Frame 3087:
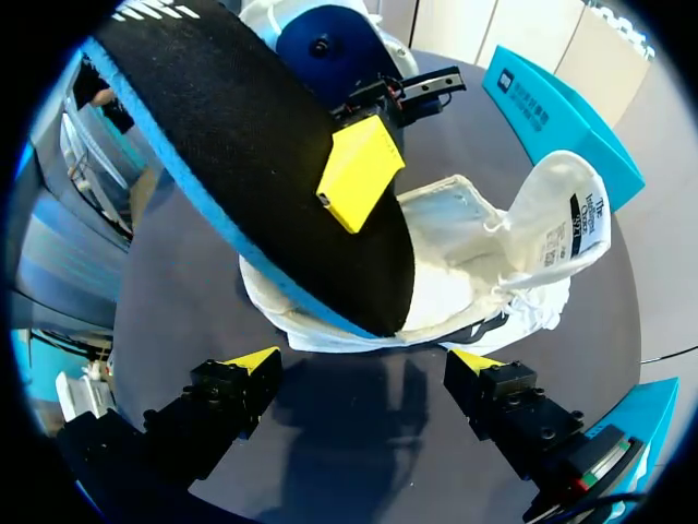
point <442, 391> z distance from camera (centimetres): 18
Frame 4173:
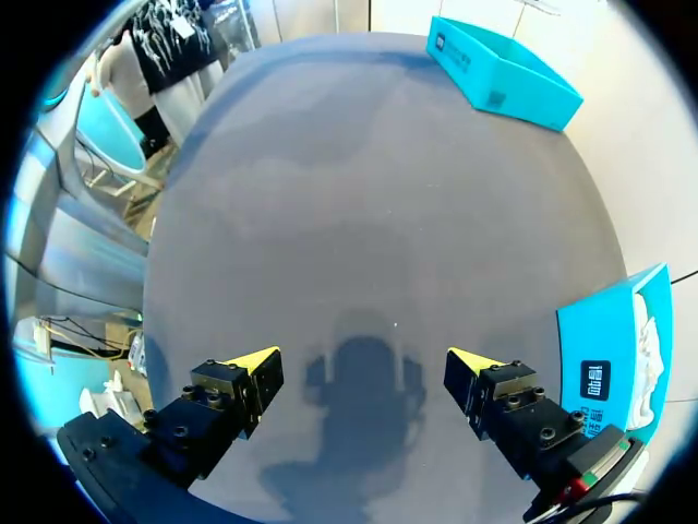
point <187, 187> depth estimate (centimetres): 30
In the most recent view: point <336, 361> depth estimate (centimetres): 23
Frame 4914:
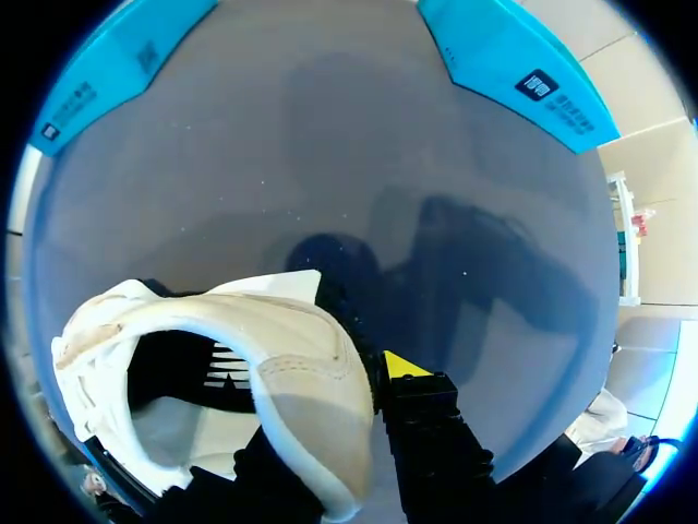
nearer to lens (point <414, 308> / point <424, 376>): point <424, 376>
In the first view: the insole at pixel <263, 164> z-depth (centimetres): 5
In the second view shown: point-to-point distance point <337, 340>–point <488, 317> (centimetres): 18
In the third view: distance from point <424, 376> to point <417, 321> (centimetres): 9
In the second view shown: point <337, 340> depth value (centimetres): 24
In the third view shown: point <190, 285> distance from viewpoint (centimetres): 14
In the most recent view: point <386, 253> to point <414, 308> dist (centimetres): 5
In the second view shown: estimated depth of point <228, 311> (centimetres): 25
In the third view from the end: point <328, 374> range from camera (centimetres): 18
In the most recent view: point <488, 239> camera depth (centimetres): 21
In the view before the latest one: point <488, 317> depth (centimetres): 25
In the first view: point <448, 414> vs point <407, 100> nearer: point <407, 100>
